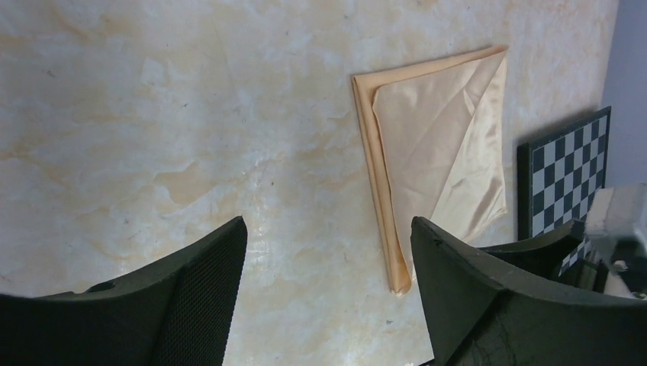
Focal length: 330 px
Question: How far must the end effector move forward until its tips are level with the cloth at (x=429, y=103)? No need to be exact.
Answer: around 23 cm

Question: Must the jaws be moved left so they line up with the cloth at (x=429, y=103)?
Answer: nope

